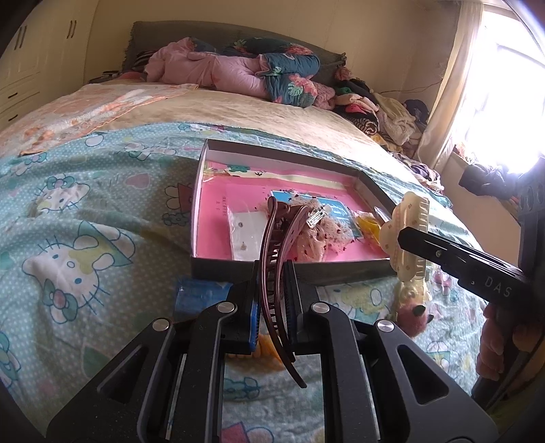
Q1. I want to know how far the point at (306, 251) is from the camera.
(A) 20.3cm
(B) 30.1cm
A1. (A) 20.3cm

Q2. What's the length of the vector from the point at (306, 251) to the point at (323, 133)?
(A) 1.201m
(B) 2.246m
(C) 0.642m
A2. (C) 0.642m

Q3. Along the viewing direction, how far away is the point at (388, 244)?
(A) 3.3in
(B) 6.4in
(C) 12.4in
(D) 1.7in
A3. (B) 6.4in

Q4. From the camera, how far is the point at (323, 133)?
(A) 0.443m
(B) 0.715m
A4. (B) 0.715m

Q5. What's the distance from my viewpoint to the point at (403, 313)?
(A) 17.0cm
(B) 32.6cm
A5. (A) 17.0cm

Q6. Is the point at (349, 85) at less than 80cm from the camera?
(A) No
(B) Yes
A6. (A) No

